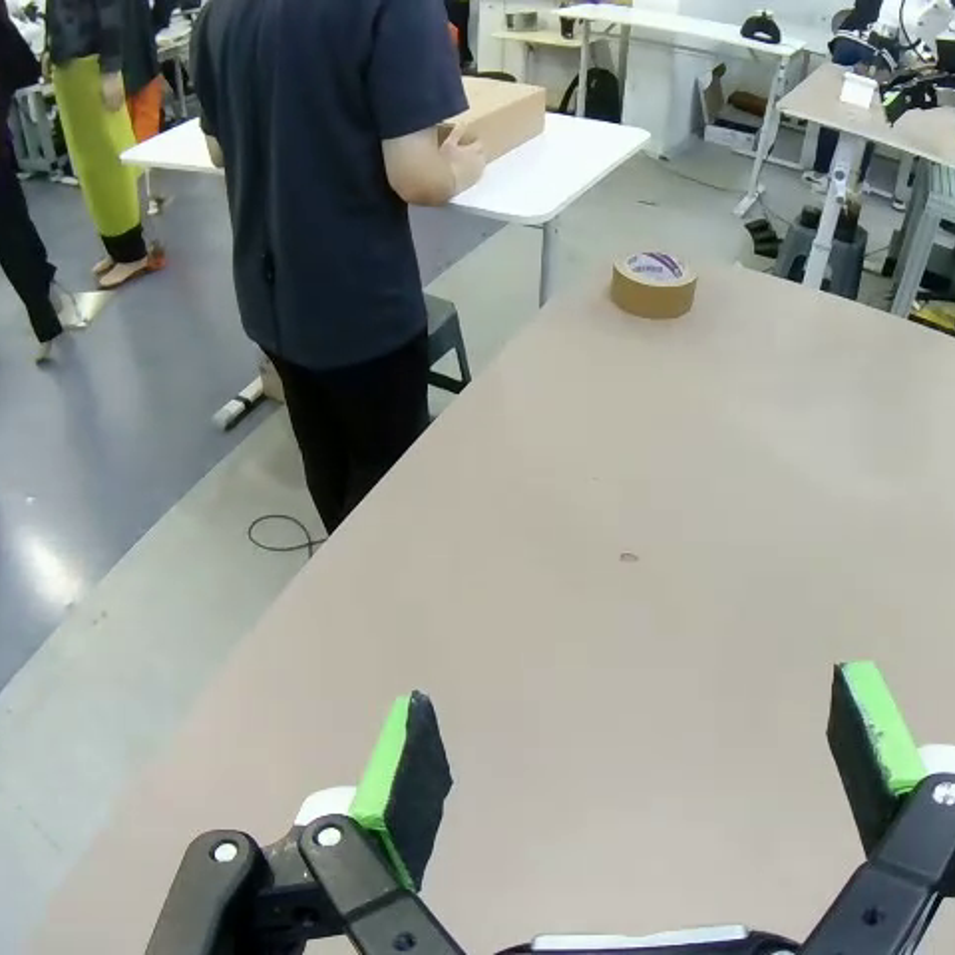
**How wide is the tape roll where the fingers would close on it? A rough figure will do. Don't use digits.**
Eleven centimetres

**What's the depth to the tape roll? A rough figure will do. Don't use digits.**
Eighty-six centimetres

